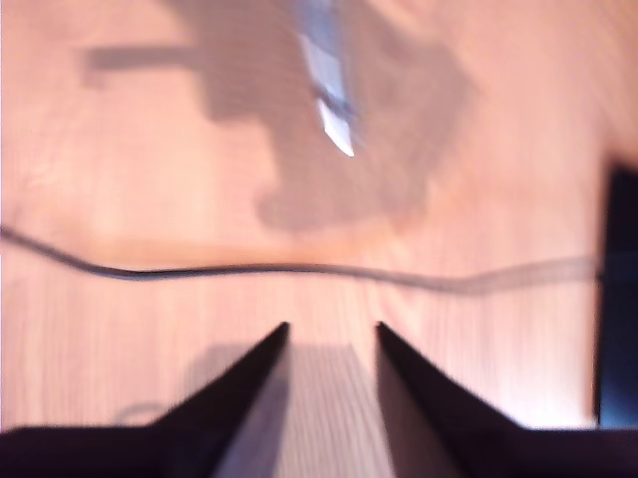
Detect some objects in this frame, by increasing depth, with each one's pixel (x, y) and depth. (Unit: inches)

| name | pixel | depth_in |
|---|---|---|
| silver metal blade | [320, 38] | 9.6 |
| black cable | [572, 269] | 11.6 |

